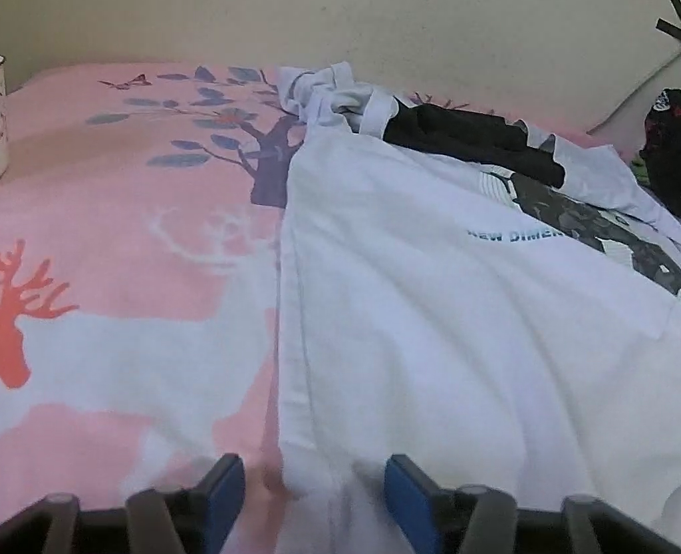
So how far away from us is the black garment at (469, 136) in this picture in cm? Just the number.

44.9

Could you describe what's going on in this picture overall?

A white garment with dark lettering is spread over a pink bedsheet patterned with deer and a tree with blue-grey leaves. Darker fabric lies at its far side, against a plain pale wall. Two dark gripper fingers with blue pads reach in from the bottom edge.

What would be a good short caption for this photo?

White shirt laid on a deer-patterned bedsheet

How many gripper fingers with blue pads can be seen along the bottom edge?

There are two gripper fingers with blue pads.

